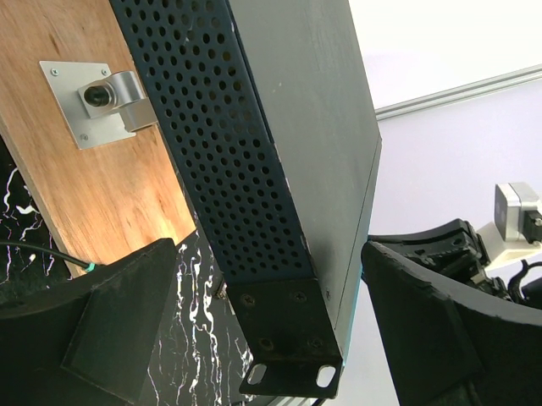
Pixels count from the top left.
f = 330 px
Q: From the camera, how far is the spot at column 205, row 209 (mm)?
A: The spot at column 205, row 209 sits about 134 mm away.
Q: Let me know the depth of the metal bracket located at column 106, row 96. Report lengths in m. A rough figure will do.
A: 0.37 m.
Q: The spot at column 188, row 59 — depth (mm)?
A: Approximately 111 mm.
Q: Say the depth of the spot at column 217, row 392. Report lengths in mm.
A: Maybe 553 mm.
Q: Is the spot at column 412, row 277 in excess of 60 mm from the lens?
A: Yes.
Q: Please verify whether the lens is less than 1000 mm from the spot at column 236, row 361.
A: Yes.
